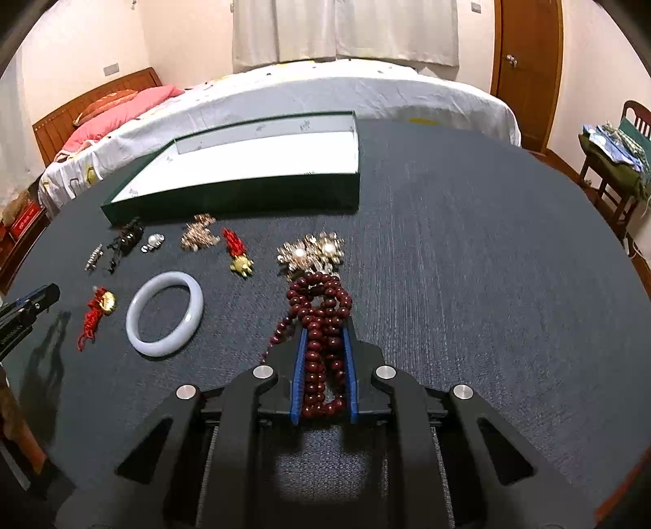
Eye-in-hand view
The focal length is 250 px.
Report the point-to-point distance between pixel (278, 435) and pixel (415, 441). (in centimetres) ~8.3 centimeters
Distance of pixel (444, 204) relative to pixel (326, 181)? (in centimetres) Roughly 11.6 centimeters in a straight line.
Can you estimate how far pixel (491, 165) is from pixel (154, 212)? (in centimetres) The distance is about 44.7 centimeters.
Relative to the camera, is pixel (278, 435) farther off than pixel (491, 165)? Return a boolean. False
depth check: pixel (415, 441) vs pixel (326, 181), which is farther Pixel (326, 181) is the farther one.
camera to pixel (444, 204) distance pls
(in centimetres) Roughly 21.8 centimeters from the viewpoint.
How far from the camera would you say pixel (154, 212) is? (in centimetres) About 23.1 centimeters from the camera.
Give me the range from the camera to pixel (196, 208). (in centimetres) That's 22.7 centimeters.
